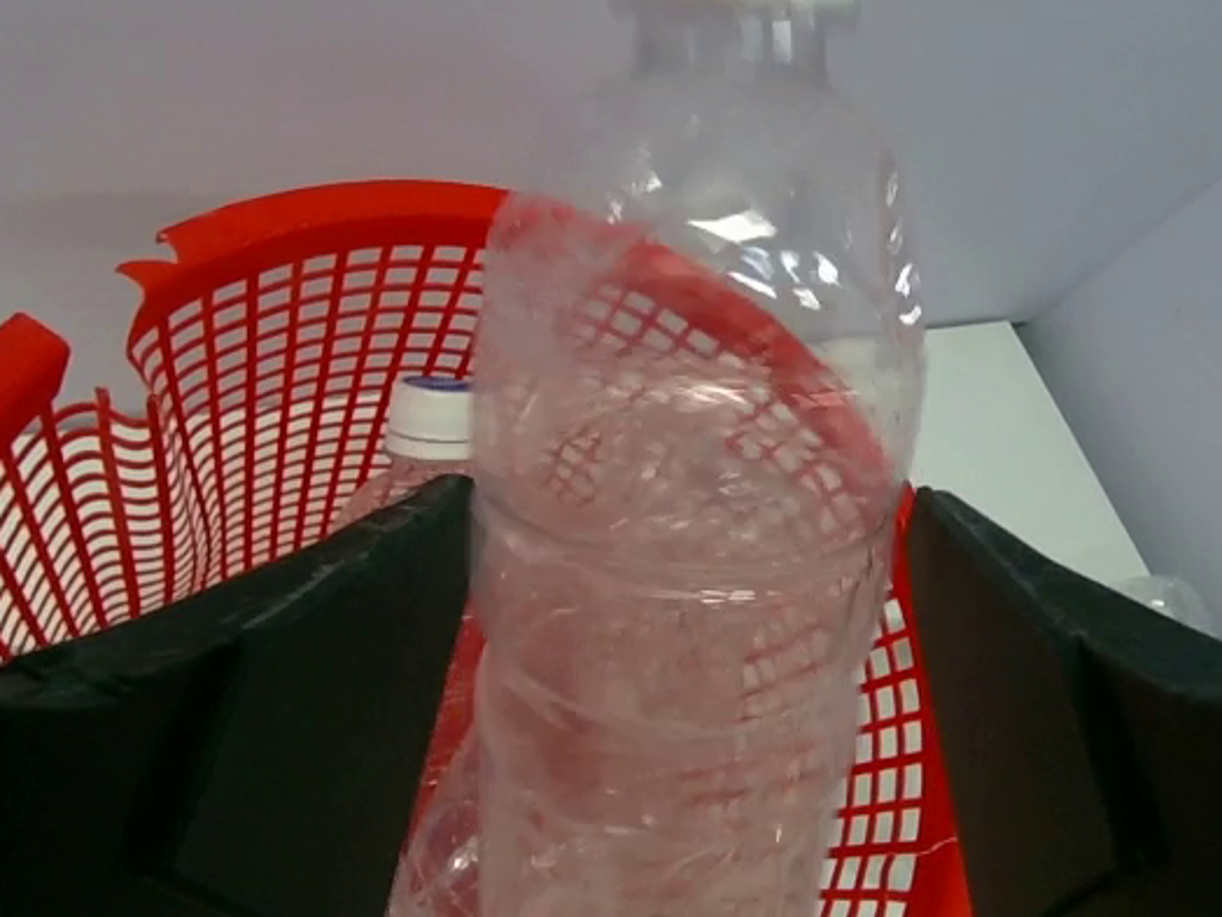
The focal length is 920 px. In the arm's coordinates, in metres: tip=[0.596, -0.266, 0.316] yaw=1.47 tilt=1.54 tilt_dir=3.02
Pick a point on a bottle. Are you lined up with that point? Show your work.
Bottle: pixel (696, 383)
Where the gripper would land, going straight down: (688, 505)
Offset right in the picture ≈ -0.005 m
Offset up in the picture ≈ 0.015 m
Picture right, in the arm's axes = (cos(yaw), sin(yaw)) = (cos(1.47), sin(1.47)) = (0.101, 0.995)
Picture up, in the arm's axes = (-sin(yaw), cos(yaw)) = (-0.995, 0.101)
Move = offset right * picture right + offset up * picture up = -0.005 * (0.101, 0.995) + 0.015 * (-0.995, 0.101) = (-0.015, -0.003) m
Target = tip + move = (0.596, -0.266) + (-0.015, -0.003) = (0.581, -0.269) m
Distance to move = sqrt((-0.015)^2 + (-0.003)^2) = 0.015 m
Lined up (within 0.02 m)? 0.015 < 0.02, so yes
